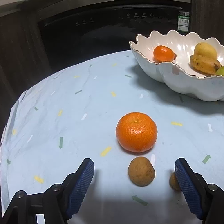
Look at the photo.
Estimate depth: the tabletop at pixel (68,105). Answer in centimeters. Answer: Looks like 22.9cm.
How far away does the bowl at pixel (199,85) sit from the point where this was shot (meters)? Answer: About 0.145m.
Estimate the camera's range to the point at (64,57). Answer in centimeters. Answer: Roughly 53.7cm from the viewpoint.
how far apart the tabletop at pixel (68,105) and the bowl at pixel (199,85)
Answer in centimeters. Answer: I'd say 20.1cm.
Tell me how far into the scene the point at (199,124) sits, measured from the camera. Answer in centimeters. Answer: I'd estimate 16.1cm.
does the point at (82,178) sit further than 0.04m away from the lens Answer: yes
